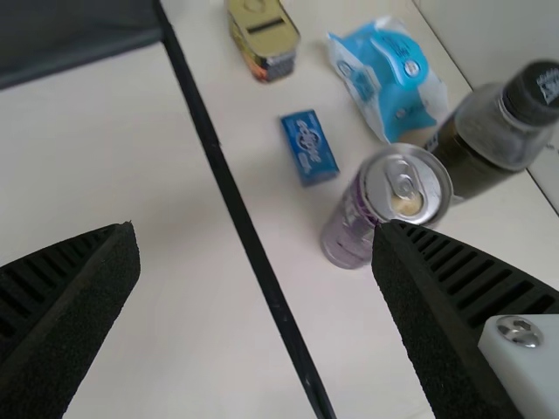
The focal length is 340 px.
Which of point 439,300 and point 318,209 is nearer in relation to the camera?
point 439,300

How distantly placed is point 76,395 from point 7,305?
0.291 m

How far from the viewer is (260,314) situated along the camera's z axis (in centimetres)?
32.3

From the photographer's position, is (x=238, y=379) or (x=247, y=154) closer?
(x=238, y=379)

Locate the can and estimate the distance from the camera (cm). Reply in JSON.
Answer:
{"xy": [351, 223], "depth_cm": 23.7}

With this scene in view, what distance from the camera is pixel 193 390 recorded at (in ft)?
0.991

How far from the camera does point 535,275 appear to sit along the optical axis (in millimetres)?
345

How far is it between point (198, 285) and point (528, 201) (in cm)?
35.8

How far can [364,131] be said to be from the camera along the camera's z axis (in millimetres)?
384

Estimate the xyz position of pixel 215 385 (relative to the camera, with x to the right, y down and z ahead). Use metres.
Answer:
(-0.058, 0.157, 0.304)

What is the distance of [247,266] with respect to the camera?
1.102 ft

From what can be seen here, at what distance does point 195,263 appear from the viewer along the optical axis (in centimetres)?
33.5

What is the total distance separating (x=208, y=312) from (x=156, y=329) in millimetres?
49

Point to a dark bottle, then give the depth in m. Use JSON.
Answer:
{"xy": [489, 132], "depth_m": 0.244}

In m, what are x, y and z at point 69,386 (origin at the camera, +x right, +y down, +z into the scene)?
(-0.047, 0.039, 0.075)

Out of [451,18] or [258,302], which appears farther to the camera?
[451,18]

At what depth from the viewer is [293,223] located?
35.0cm

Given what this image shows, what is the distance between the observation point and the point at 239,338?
31.6 centimetres

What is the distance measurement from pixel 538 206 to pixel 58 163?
0.515 m
